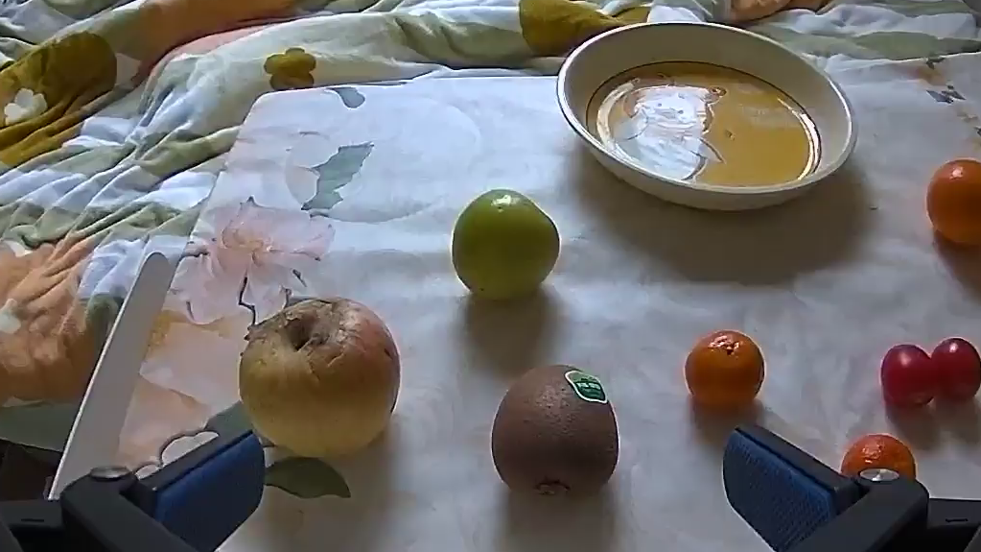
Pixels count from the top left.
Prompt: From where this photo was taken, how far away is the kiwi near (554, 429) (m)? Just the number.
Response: 0.276

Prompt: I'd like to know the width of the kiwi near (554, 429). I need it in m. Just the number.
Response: 0.051

